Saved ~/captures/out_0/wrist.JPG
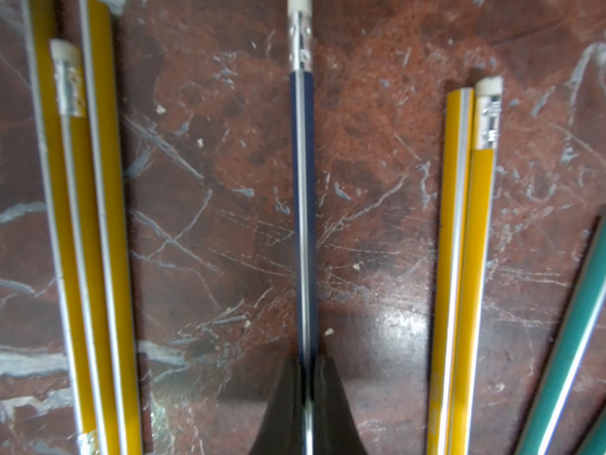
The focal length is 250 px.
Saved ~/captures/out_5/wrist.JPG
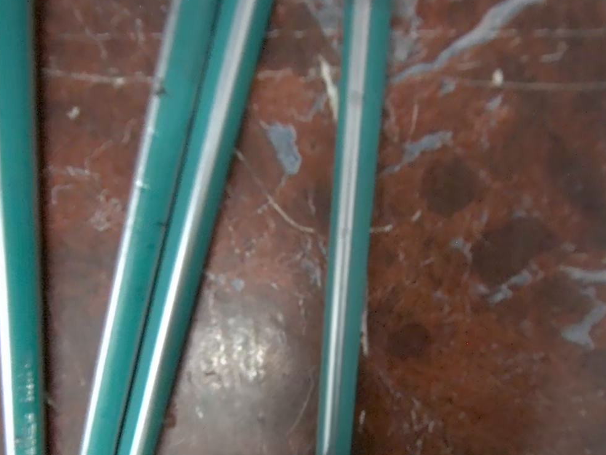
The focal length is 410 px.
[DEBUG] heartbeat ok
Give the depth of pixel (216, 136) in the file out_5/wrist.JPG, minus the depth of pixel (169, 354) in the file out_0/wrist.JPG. -2 cm
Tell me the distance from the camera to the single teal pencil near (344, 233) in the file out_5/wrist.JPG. ~8 cm
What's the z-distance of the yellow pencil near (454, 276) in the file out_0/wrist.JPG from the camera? ~8 cm
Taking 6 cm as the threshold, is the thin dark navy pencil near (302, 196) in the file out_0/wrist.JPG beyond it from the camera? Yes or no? yes
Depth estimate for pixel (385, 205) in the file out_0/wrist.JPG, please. ~9 cm
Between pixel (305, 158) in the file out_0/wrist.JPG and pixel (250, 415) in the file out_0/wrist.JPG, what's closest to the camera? pixel (305, 158) in the file out_0/wrist.JPG
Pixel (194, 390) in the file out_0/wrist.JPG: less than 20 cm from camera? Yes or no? yes
